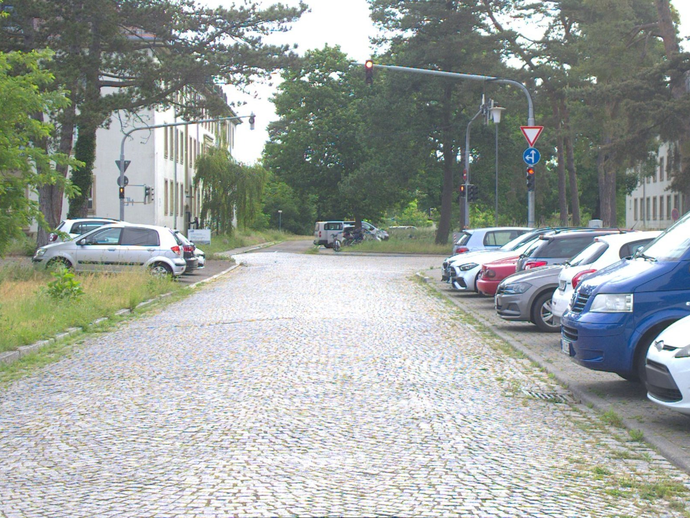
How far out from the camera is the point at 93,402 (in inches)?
514

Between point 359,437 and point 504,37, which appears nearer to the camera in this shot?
point 359,437

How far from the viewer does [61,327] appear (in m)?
19.8

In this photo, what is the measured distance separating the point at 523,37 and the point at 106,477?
6851cm

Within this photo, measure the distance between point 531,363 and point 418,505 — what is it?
376 inches

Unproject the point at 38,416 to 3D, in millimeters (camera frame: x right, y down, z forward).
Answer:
(-2528, 1289, 12162)

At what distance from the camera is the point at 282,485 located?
8.79 m

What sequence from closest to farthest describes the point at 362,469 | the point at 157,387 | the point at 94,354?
1. the point at 362,469
2. the point at 157,387
3. the point at 94,354

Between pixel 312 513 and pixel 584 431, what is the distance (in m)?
4.56

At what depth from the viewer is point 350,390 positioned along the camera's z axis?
1391 centimetres

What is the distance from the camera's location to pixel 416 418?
39.7ft

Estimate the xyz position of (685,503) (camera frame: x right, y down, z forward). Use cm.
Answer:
(201, 144, 876)

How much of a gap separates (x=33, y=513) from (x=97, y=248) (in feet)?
94.8

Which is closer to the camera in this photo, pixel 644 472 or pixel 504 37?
pixel 644 472

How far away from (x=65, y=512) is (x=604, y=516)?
2.95 meters

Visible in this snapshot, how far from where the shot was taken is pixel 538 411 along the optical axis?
13.1m

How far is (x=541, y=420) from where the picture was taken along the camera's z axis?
12.4 meters

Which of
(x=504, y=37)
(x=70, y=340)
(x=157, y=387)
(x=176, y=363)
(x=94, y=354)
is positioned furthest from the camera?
(x=504, y=37)

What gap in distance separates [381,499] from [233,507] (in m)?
0.86

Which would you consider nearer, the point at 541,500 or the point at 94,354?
the point at 541,500

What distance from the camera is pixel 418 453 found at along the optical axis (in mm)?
10284

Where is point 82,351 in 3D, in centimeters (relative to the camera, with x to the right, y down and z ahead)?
(-333, 116, 1873)

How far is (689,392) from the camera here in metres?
11.2
